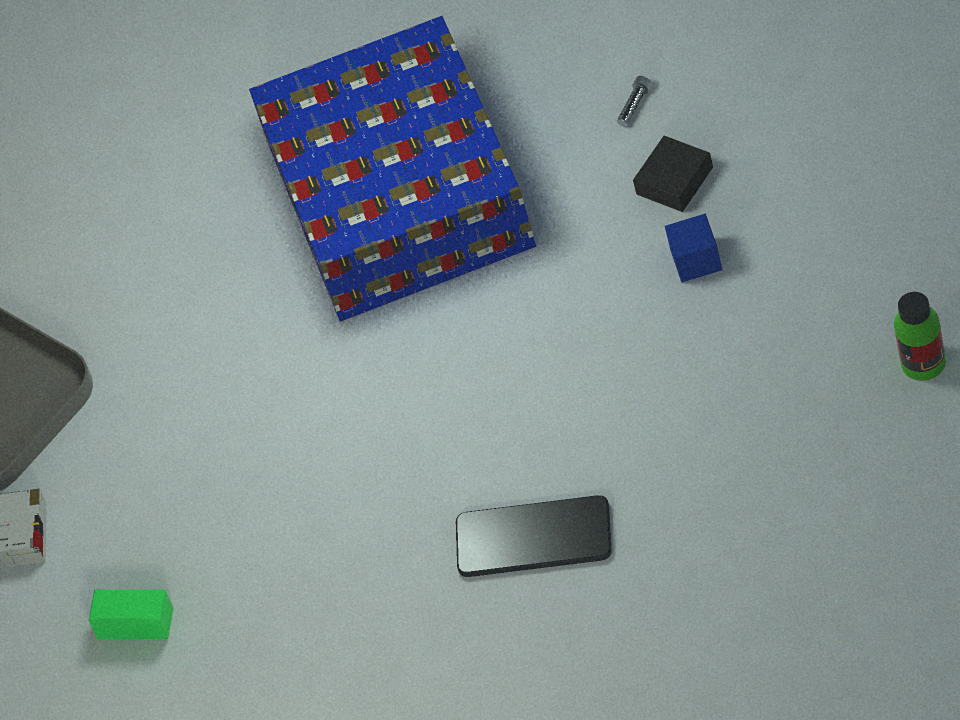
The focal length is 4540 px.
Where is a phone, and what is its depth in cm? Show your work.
Location: (533, 536)
Opposite edges: (456, 545), (609, 526)
Size in pixels = √((609 − 456)² + (545 − 526)²) = 154 px
True size ≈ 15.0 cm
Depth = focal length × true size ÷ size in pixels = 4540 × 15.0 ÷ 154 = 442.2 cm
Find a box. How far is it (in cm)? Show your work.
Location: (673, 173)
Opposite edges: (654, 200), (691, 146)
Size in pixels = √((691 − 654)² + (200 − 146)²) = 65 px
True size ≈ 6.8 cm
Depth = focal length × true size ÷ size in pixels = 4540 × 6.8 ÷ 65 = 475.0 cm
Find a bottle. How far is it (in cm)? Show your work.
Location: (919, 337)
Opposite edges: (896, 339), (940, 332)
Size in pixels = √((940 − 896)² + (339 − 332)²) = 45 px
True size ≈ 4.3 cm
Depth = focal length × true size ÷ size in pixels = 4540 × 4.3 ÷ 45 = 433.8 cm
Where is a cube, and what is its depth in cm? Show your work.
Location: (693, 247)
Opposite edges: (685, 219), (701, 275)
Size in pixels = √((701 − 685)² + (275 − 219)²) = 58 px
True size ≈ 5.8 cm
Depth = focal length × true size ÷ size in pixels = 4540 × 5.8 ÷ 58 = 454.0 cm
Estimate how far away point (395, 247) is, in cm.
452.6
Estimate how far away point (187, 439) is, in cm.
453.7
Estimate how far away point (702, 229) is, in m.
4.519
